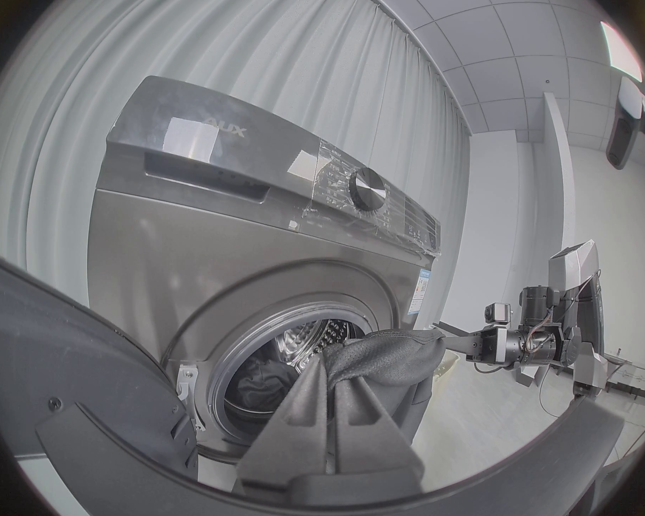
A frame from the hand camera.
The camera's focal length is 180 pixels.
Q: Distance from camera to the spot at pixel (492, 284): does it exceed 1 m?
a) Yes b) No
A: a)
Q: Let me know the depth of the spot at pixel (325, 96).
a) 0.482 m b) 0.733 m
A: b)
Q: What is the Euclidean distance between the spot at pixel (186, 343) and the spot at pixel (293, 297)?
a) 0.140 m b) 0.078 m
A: a)
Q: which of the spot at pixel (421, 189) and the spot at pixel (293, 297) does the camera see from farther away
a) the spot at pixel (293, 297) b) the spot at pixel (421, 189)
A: b)
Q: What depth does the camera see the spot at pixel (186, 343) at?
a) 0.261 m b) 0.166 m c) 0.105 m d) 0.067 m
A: b)
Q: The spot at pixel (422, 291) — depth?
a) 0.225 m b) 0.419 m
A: b)
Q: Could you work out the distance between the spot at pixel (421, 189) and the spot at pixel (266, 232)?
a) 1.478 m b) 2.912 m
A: a)
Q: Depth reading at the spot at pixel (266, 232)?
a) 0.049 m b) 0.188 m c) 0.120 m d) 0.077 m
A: b)
